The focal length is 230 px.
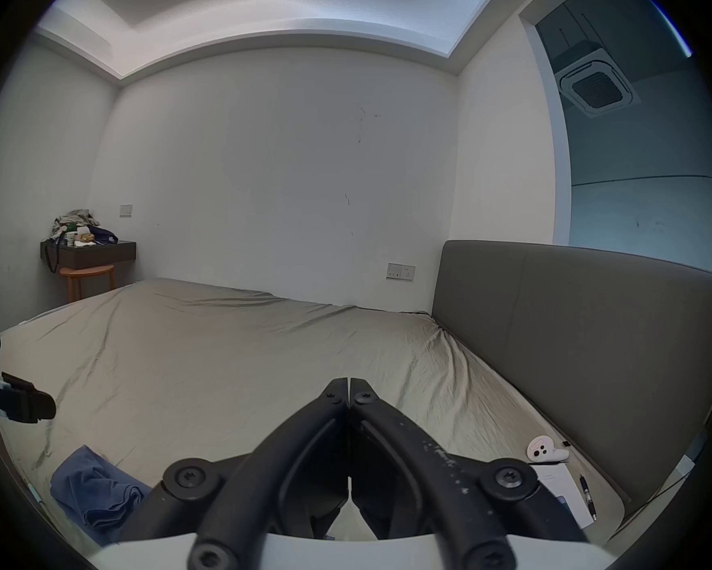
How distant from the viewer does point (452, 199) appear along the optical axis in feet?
4.481

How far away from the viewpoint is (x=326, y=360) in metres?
0.754

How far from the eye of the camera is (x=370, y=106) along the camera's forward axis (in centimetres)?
121.7

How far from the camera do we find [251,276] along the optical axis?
1370mm

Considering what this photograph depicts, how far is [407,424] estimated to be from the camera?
6.9 cm

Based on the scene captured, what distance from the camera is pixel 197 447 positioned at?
0.980 feet

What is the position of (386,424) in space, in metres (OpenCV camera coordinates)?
(0.010, 0.048, 0.069)

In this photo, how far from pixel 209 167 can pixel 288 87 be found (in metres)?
0.765

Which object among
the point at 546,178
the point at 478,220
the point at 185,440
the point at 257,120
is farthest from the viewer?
the point at 257,120

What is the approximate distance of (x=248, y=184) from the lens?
1.258 m

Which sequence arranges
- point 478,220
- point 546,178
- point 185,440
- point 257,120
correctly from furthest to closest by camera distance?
point 257,120 > point 478,220 > point 546,178 > point 185,440

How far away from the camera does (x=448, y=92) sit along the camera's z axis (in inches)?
47.81

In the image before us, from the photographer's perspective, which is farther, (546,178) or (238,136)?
(238,136)

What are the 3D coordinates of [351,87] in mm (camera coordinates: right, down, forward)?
(-29, -1331, 1176)

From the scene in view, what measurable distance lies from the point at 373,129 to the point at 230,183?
0.985 meters

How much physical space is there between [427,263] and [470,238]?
34.5 cm

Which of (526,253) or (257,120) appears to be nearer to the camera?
(526,253)

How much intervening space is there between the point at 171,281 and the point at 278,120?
51.61 inches

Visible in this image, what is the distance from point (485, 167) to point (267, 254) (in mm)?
1364

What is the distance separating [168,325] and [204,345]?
24.3 cm

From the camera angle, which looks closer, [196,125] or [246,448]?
[246,448]

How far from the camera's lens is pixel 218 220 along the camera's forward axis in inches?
50.53

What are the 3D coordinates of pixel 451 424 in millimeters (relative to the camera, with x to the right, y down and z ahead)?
(243, 354, 487)
